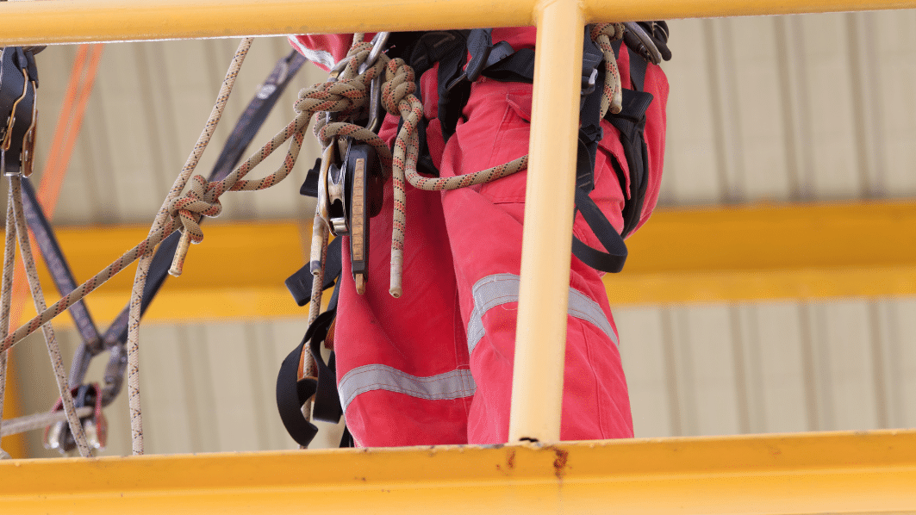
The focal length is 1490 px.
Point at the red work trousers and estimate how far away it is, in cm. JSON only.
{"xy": [475, 293], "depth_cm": 191.9}
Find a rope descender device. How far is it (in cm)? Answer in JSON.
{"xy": [356, 175], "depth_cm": 207.2}
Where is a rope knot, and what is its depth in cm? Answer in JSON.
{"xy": [609, 65], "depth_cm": 205.1}
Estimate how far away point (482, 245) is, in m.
1.94
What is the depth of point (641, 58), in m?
2.20
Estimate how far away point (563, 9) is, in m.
1.71
